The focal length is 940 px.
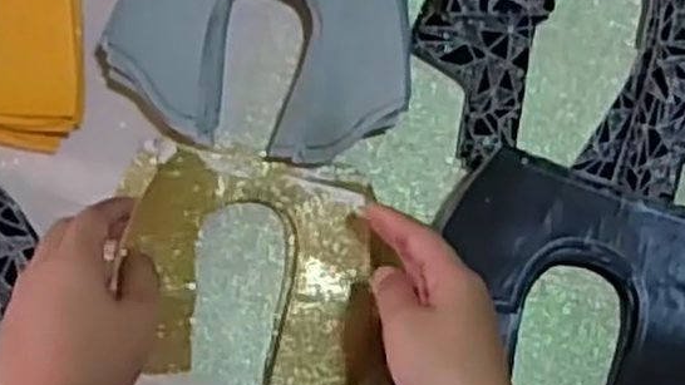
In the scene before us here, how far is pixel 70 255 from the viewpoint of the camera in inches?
17.50

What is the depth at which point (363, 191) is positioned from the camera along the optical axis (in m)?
0.530

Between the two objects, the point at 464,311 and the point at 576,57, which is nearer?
the point at 464,311

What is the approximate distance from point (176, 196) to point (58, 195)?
0.082 metres

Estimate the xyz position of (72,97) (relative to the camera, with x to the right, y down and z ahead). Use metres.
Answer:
(-0.144, -0.050, 0.524)

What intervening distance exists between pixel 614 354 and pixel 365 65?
0.219 m

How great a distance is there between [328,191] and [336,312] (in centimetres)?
6.8

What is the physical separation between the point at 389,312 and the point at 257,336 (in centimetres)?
12.8

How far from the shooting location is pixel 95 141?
1.823 ft

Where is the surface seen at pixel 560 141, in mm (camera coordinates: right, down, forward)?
(129, -31, 553)

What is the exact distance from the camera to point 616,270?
0.522m

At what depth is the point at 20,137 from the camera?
1.735ft

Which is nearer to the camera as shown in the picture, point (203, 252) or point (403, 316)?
point (403, 316)

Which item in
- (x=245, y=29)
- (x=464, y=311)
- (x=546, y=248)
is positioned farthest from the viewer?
(x=245, y=29)

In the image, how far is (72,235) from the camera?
455mm

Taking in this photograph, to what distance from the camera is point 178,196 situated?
1.683ft

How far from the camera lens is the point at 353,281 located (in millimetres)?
520

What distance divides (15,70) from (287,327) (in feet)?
0.652

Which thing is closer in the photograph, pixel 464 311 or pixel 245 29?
pixel 464 311

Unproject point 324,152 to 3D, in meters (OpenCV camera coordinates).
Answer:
(-0.009, -0.022, 0.519)

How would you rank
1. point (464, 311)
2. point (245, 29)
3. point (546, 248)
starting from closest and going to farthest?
1. point (464, 311)
2. point (546, 248)
3. point (245, 29)

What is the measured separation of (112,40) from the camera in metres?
0.515
